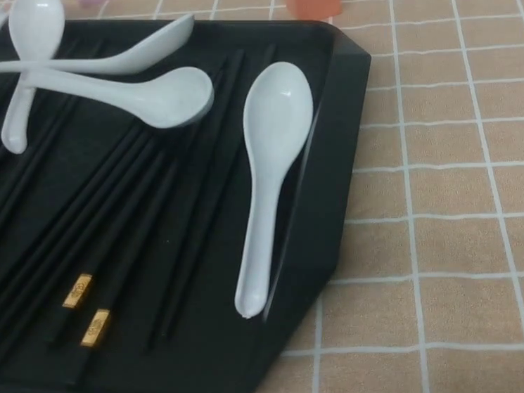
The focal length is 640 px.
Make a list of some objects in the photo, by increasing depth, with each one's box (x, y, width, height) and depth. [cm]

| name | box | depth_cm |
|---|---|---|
| white spoon | [235, 63, 78, 255] | 38.4 |
| white spoon | [21, 67, 192, 62] | 38.7 |

